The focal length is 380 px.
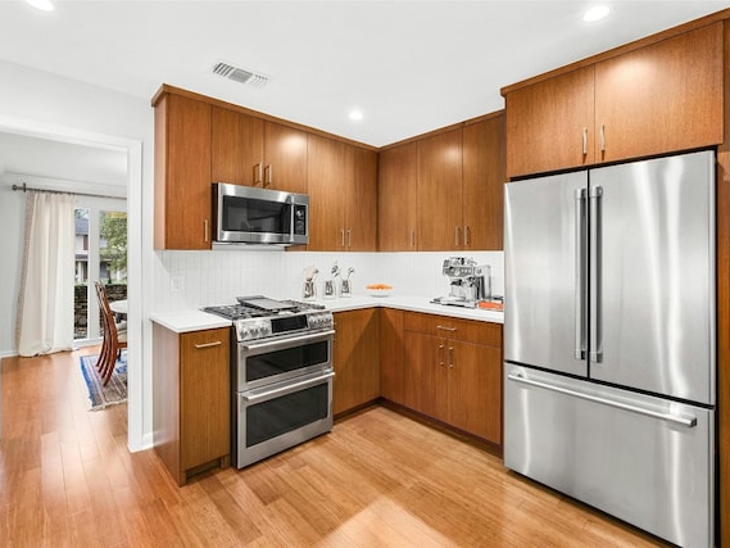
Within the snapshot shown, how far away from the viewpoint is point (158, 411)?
8.30ft

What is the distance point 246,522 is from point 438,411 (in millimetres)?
1540

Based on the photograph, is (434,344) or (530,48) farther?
(434,344)

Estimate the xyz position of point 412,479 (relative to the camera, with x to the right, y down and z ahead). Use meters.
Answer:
(0.28, 1.25, 2.32)

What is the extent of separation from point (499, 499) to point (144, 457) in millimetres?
2258

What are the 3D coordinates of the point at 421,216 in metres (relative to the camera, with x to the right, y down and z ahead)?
(0.51, -0.53, 3.49)

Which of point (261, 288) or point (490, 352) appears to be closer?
point (490, 352)

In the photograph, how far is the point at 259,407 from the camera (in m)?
2.45

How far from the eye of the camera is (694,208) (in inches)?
67.6

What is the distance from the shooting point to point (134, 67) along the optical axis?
2165mm

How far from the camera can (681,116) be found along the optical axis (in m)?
1.78

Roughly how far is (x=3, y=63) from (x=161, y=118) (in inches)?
31.9

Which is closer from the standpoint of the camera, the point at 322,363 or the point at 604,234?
the point at 604,234

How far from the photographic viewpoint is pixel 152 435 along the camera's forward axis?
8.72 feet

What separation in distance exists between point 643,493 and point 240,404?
2.17 metres

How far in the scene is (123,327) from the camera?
13.8ft

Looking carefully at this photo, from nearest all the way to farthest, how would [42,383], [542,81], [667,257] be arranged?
[667,257] < [542,81] < [42,383]

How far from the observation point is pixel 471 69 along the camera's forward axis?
2.25 meters

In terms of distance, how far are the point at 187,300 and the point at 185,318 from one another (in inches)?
17.7

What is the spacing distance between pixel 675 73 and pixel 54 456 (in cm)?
416

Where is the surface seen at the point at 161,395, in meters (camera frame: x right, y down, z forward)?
(-1.35, 0.80, 2.46)

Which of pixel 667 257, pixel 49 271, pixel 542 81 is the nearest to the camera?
pixel 667 257

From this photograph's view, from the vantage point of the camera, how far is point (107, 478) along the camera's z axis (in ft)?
7.36
